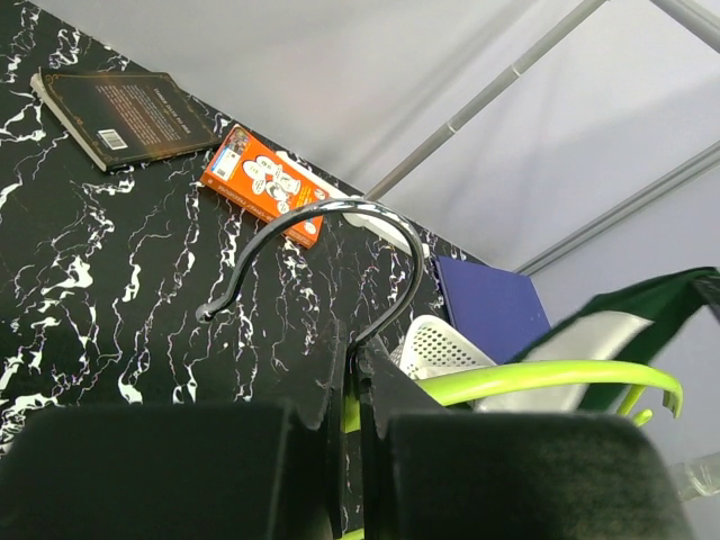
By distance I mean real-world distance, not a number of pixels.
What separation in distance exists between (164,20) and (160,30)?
1.9 centimetres

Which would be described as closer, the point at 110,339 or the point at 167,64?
the point at 110,339

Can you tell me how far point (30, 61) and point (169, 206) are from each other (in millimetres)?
255

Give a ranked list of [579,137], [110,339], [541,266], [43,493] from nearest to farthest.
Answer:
[43,493] → [110,339] → [579,137] → [541,266]

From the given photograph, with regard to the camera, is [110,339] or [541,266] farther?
[541,266]

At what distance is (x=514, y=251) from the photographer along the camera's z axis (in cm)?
113.4

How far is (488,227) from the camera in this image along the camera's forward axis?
105.6 cm

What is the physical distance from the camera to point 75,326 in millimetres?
432

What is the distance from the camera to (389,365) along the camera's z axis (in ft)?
0.354

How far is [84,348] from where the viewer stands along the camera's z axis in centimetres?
42.7

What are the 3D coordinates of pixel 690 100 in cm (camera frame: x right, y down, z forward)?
(61.4, -32.4, 80.9)

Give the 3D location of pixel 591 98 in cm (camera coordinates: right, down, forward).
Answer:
(42.0, -32.1, 79.5)

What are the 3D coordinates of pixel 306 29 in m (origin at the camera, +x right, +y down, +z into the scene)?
(-0.085, -0.376, 0.669)

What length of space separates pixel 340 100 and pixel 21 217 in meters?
0.510

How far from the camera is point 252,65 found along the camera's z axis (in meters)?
0.709

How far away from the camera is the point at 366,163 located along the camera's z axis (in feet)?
2.892

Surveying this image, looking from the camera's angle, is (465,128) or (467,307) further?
(467,307)

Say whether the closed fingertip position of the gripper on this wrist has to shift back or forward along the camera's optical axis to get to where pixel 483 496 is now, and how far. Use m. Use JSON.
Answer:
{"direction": "back", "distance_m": 0.111}

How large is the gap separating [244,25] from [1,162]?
0.382 m

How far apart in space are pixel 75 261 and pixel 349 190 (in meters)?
0.548

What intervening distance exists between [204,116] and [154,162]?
0.542 ft

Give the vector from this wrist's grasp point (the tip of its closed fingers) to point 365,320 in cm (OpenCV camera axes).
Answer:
(0.8, 5.6, 57.1)

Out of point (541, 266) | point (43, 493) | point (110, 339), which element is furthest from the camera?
point (541, 266)

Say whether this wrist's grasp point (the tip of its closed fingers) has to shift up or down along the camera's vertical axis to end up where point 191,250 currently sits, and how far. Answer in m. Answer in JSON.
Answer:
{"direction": "up", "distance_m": 0.050}

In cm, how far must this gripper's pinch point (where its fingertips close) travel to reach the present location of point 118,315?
40.9

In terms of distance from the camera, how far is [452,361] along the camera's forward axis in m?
0.731

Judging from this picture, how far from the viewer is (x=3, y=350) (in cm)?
38.4
